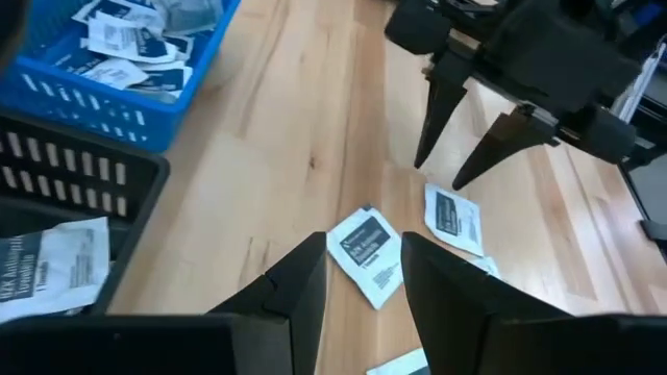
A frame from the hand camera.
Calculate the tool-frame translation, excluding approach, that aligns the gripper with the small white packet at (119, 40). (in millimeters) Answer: 154mm left / 74mm up
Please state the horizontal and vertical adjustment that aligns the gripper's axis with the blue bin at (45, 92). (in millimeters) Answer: 152mm left / 45mm up
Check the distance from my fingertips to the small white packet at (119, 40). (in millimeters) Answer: 224mm
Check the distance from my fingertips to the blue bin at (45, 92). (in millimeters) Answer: 175mm
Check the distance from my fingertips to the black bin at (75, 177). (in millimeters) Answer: 141mm
